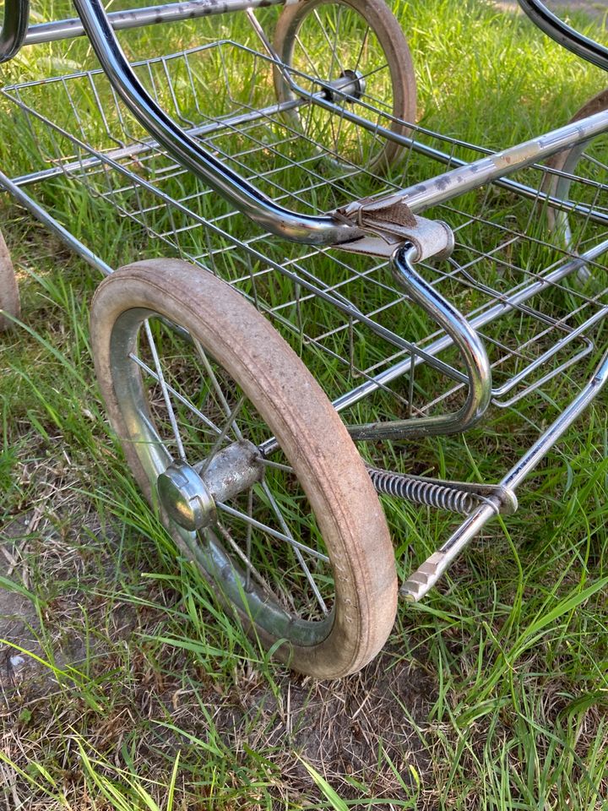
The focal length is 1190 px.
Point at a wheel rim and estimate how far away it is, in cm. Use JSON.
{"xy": [202, 443], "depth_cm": 93.9}
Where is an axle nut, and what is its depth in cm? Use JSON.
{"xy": [185, 497], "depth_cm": 78.3}
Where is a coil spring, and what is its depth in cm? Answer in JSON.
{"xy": [422, 492], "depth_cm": 74.7}
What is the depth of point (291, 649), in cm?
79.2
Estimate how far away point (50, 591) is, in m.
0.864
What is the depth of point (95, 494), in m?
0.920
